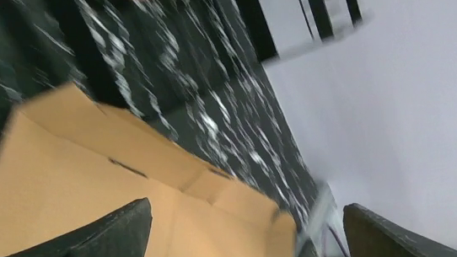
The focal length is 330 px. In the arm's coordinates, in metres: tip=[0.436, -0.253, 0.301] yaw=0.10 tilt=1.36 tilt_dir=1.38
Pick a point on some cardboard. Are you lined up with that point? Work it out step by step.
Cardboard: pixel (74, 159)
Going straight down, the gripper lands at: (8, 243)
Error right in the picture ≈ 0.043 m
Error up in the picture ≈ 0.097 m
Picture right, in the arm's axes = (cos(yaw), sin(yaw)) = (cos(0.10), sin(0.10)) = (0.995, 0.100)
Picture up, in the arm's axes = (-sin(yaw), cos(yaw)) = (-0.100, 0.995)
Move = error right × picture right + error up × picture up = 0.043 × (0.995, 0.100) + 0.097 × (-0.100, 0.995) = (0.033, 0.101) m
New position = tip + move = (0.436, -0.253) + (0.033, 0.101) = (0.469, -0.152) m
Distance to move = √(0.033² + 0.101²) = 0.106 m
Lined up (within 0.02 m)? 0.106 ≥ 0.02, so no
